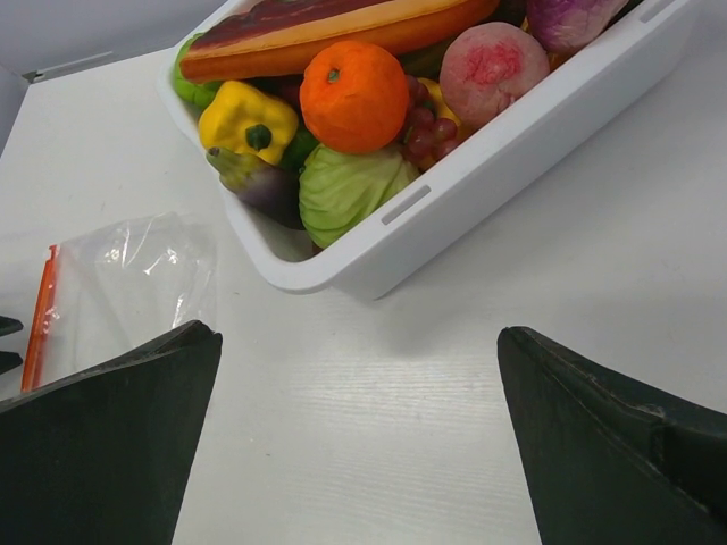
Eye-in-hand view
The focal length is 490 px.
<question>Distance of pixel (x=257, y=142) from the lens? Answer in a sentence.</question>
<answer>The estimated depth of pixel (x=257, y=142) from the camera is 0.387 meters.</answer>
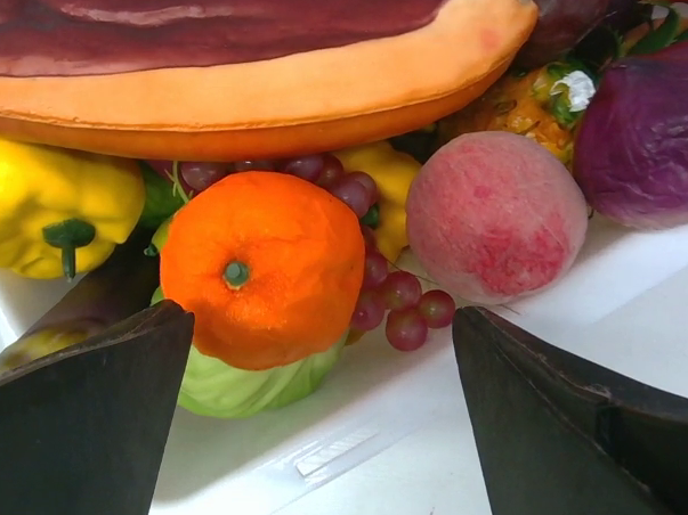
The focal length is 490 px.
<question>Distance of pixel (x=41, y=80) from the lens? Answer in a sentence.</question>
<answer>The estimated depth of pixel (x=41, y=80) from the camera is 0.163 meters.</answer>
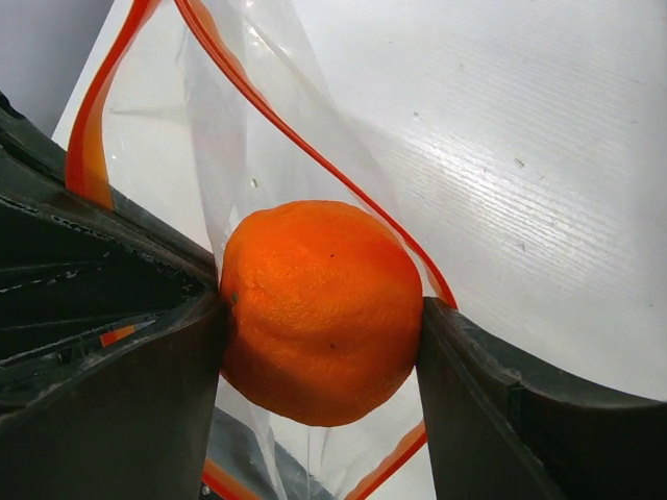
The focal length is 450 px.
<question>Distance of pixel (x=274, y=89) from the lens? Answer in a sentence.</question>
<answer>The estimated depth of pixel (x=274, y=89) from the camera is 0.424 meters.</answer>
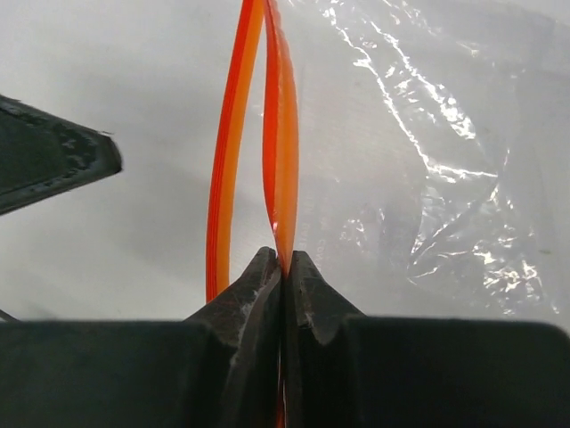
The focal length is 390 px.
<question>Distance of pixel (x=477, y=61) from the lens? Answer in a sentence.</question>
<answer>The estimated depth of pixel (x=477, y=61) from the camera is 0.251 meters.</answer>
